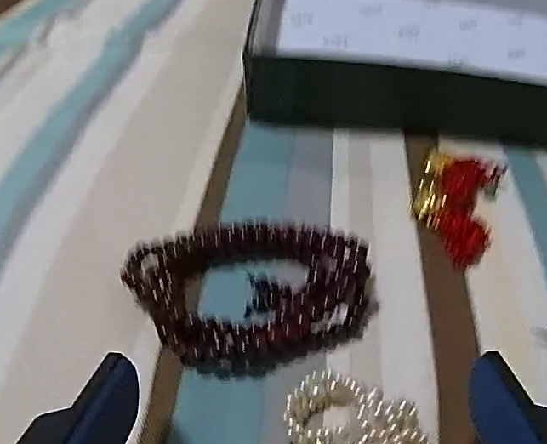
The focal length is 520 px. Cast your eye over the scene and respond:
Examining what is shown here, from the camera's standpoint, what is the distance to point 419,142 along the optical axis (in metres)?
0.23

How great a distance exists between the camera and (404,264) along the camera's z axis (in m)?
0.18

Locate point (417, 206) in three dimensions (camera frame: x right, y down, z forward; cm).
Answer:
(5.5, -0.6, 19.6)

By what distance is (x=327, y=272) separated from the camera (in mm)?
166

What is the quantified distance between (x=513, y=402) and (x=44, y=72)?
0.948 ft

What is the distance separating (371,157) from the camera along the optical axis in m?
0.23

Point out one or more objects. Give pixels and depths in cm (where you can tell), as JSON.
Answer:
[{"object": "dark red bead bracelet", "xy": [250, 295]}, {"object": "empty dark green tray", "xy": [475, 116], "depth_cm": 23.1}]

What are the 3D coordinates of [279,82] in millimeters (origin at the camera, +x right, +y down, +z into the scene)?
(2, -62, 226)

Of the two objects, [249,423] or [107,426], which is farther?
[249,423]

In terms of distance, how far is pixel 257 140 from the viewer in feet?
0.76

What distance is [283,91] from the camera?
0.23 metres

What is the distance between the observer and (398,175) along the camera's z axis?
216mm

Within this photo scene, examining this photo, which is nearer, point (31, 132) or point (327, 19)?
point (31, 132)

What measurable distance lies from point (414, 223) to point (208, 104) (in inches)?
4.67

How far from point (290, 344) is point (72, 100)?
18.0cm

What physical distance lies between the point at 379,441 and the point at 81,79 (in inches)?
9.53

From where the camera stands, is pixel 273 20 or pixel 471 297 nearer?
pixel 471 297

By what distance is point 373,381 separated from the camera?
0.477ft
